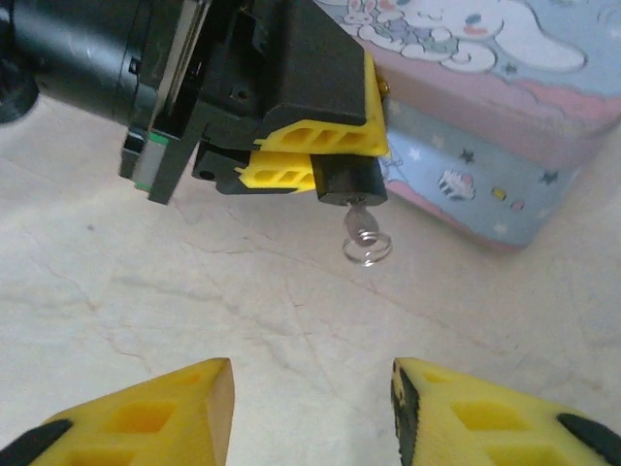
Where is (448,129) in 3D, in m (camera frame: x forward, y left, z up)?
(0.148, -0.056, 0.041)

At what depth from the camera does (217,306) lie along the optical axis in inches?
7.61

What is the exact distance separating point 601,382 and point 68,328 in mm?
249

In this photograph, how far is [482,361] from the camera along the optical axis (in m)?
0.164

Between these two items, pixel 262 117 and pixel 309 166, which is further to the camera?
pixel 309 166

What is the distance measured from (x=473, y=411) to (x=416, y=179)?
0.399 ft

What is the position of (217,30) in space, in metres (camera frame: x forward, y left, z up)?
(0.112, 0.026, 0.060)

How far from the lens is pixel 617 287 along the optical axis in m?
0.172

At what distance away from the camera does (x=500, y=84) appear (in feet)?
0.444

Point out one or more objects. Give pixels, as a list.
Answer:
- thin wire ring (369, 255)

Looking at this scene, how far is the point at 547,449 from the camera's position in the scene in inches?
2.25

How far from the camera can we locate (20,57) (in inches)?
4.11

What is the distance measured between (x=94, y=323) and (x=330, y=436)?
13.2 cm

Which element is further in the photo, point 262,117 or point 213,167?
point 213,167

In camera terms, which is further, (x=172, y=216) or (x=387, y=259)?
(x=172, y=216)

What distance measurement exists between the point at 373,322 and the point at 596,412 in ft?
0.304

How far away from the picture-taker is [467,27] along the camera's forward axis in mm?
160

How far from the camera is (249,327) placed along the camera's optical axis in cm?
18.5
